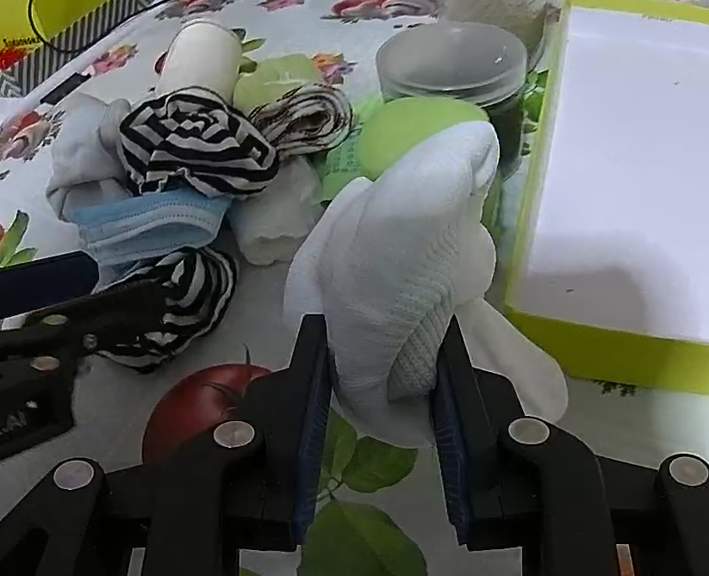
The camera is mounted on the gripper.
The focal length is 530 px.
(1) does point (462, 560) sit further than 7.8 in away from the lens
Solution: No
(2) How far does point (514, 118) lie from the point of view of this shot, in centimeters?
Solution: Depth: 22 cm.
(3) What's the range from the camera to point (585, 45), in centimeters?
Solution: It's about 32 cm away.
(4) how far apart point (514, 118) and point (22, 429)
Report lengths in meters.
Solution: I'd say 0.22 m.
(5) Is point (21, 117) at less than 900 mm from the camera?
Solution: Yes
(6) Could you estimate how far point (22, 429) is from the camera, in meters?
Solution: Close to 0.10 m.
